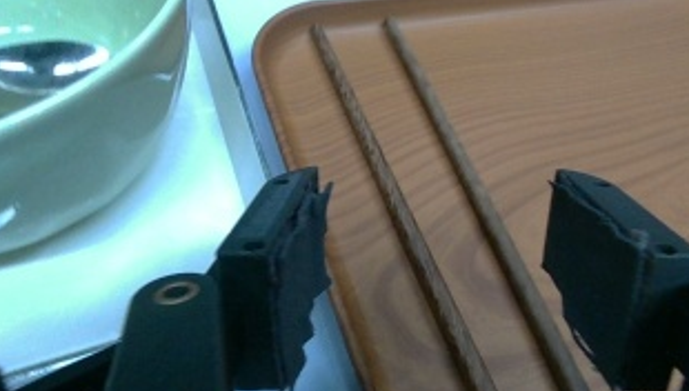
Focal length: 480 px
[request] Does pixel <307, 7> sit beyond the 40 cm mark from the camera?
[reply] no
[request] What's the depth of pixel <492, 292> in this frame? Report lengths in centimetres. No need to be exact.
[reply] 15
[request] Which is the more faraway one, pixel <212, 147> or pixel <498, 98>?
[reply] pixel <498, 98>
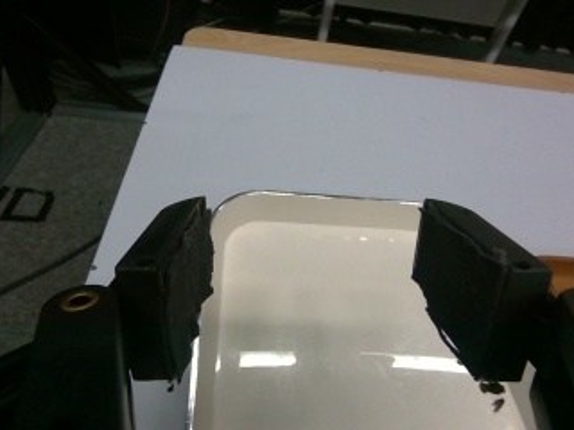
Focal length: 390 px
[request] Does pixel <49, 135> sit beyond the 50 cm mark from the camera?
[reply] yes
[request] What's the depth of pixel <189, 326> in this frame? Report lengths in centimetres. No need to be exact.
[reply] 8
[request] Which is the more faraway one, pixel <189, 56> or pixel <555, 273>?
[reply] pixel <189, 56>
